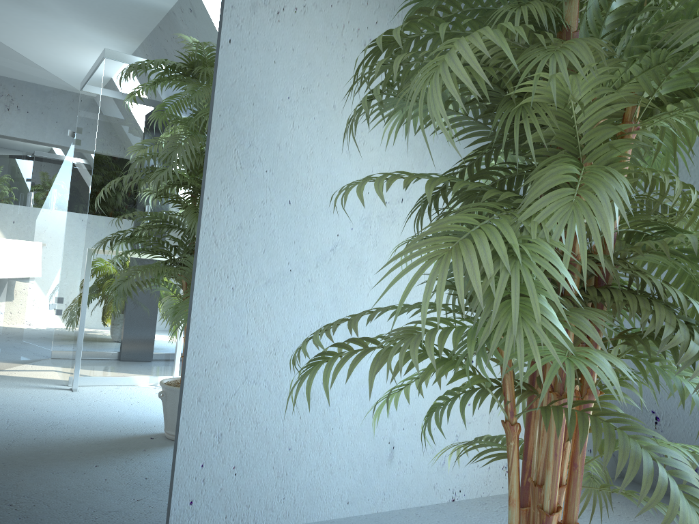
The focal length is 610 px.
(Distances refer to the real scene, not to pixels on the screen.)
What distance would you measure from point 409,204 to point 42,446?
4.64 feet

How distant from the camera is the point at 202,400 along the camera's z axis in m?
1.86

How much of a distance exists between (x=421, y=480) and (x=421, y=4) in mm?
1719

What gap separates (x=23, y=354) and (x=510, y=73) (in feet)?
4.62

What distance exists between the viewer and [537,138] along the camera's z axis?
103cm

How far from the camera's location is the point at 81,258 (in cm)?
168

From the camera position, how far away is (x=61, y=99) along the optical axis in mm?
1641

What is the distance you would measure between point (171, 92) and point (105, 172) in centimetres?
31

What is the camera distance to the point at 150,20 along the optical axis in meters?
1.76

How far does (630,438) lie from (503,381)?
0.25 m

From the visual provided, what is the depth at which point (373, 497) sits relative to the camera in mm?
2212

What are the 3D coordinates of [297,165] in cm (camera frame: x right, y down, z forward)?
(-17, -32, 200)

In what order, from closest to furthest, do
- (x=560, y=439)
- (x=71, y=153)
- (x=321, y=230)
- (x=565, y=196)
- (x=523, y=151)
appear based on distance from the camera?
(x=565, y=196), (x=560, y=439), (x=523, y=151), (x=71, y=153), (x=321, y=230)

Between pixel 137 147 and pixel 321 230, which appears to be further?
pixel 321 230

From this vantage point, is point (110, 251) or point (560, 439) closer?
point (560, 439)

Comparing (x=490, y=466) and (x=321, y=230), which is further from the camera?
(x=490, y=466)

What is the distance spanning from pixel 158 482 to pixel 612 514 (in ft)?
5.91

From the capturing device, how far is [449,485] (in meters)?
2.41

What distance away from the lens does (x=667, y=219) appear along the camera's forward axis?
1.33m

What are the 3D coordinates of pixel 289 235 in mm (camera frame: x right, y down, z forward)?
(-197, -87, 1998)

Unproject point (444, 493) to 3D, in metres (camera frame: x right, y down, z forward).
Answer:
(0.38, 0.92, 2.39)

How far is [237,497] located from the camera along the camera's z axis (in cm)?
193

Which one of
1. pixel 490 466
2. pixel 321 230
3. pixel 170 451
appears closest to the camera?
pixel 170 451
